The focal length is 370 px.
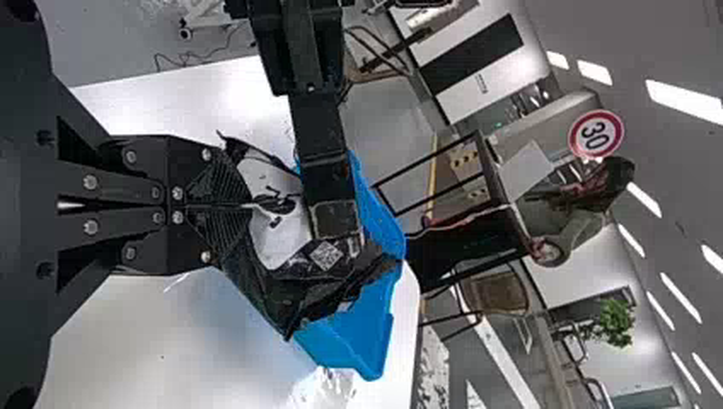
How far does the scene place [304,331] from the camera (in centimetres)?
41.1

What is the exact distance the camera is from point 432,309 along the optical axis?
117.06 inches

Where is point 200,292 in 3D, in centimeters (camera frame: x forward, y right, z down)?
(35.5, -16.1, 8.6)

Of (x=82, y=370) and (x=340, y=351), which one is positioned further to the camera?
(x=340, y=351)

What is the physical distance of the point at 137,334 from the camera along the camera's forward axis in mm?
290

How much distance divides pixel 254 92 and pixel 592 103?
21.324ft

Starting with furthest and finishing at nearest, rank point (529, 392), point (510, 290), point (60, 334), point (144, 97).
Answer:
point (529, 392), point (510, 290), point (144, 97), point (60, 334)

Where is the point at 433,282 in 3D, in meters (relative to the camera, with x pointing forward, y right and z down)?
(2.037, 0.366, 0.436)

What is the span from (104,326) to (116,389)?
46mm

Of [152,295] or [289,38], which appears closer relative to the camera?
[289,38]

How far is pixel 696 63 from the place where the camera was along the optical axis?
10.631 ft

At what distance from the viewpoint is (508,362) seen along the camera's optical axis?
14.086 ft

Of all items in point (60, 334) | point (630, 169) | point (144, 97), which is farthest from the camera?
point (630, 169)

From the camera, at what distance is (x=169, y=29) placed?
5.520 ft

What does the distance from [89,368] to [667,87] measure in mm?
4892

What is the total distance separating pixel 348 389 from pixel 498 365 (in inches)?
156.14

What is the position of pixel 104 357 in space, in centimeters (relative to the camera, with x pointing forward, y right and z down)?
(26.5, -19.0, 11.2)

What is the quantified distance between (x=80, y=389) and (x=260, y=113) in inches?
16.78

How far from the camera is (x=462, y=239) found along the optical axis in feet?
6.826

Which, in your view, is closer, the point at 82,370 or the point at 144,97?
the point at 82,370

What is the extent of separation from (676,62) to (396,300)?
4252 millimetres

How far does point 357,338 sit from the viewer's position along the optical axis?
1.573 feet

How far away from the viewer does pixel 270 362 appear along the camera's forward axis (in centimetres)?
39.1
